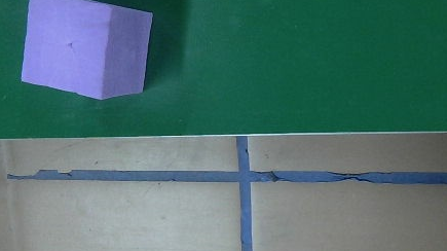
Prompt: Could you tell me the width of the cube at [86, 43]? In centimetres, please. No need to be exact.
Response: Approx. 8 cm.

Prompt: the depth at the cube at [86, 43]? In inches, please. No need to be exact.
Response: Approx. 12 in.

